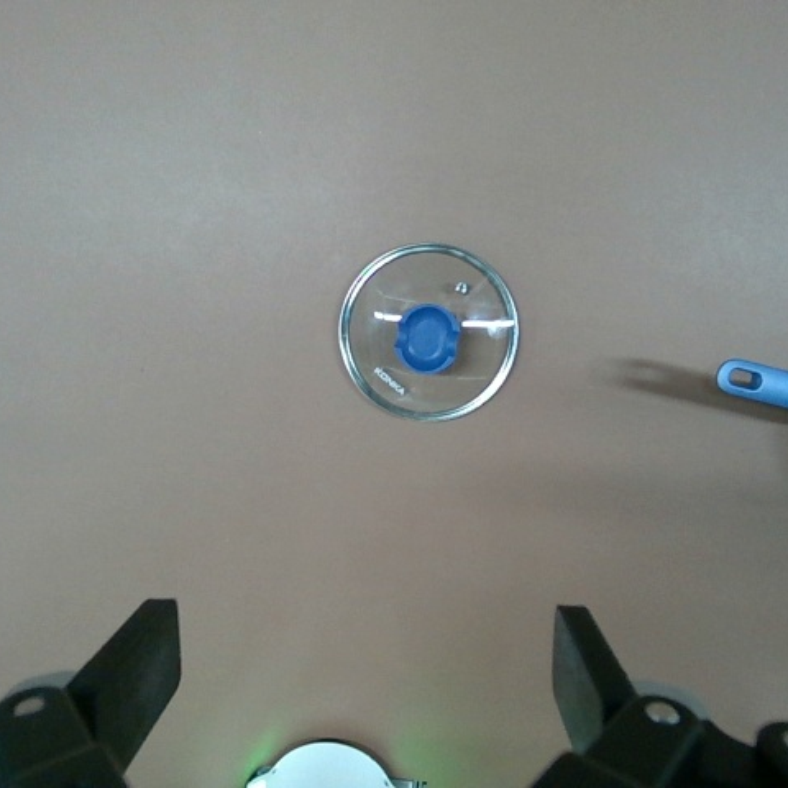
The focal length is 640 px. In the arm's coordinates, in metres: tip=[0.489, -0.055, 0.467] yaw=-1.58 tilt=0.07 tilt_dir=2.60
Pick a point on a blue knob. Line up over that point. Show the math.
Blue knob: pixel (429, 329)
Spot straight below the gripper: (413, 394)
Error right in the picture: about 0.015 m
Error up in the picture: about 0.066 m
Picture right, in the arm's axes = (cos(yaw), sin(yaw)) = (cos(-1.58), sin(-1.58)) = (-0.009, -1.000)
Picture up, in the arm's axes = (-sin(yaw), cos(yaw)) = (1.000, -0.009)
Move = error right * picture right + error up * picture up = 0.015 * (-0.009, -1.000) + 0.066 * (1.000, -0.009) = (0.066, -0.016) m
New position = tip + move = (0.489, -0.055) + (0.066, -0.016) = (0.555, -0.071) m
Distance to move = sqrt(0.066^2 + (-0.016)^2) = 0.068 m
Lined up before the move (within 0.02 m)? 0.068 >= 0.02, so no
